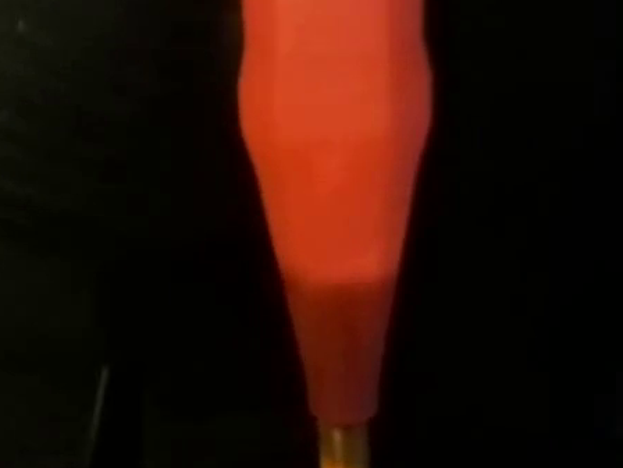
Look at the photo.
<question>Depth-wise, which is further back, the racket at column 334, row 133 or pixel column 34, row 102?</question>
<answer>pixel column 34, row 102</answer>
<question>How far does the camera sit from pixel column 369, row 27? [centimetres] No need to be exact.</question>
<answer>13 cm</answer>
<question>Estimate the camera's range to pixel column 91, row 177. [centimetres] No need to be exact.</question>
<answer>16 cm</answer>
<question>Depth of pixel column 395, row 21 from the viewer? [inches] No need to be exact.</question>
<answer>5 in</answer>
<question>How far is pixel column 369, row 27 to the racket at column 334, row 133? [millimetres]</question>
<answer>14 mm</answer>
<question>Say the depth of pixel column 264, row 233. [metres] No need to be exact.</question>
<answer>0.17 m</answer>
